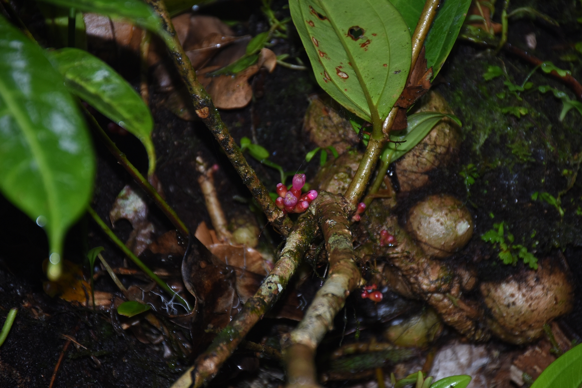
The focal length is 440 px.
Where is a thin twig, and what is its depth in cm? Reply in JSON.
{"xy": [137, 175], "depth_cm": 21.2}
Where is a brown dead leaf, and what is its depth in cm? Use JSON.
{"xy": [209, 292], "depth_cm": 22.9}
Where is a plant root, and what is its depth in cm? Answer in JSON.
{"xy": [435, 284], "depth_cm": 25.6}
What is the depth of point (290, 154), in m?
0.28
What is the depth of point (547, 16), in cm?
32.3
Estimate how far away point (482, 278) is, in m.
0.27
